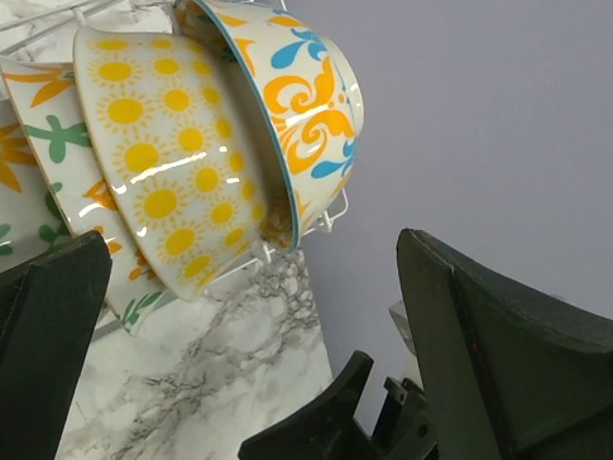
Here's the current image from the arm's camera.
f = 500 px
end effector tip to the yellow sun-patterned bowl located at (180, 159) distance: 1.5 in
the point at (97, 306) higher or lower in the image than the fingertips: lower
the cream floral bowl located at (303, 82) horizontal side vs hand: right
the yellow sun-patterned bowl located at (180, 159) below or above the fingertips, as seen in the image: above
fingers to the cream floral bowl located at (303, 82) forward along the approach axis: 2.4 in
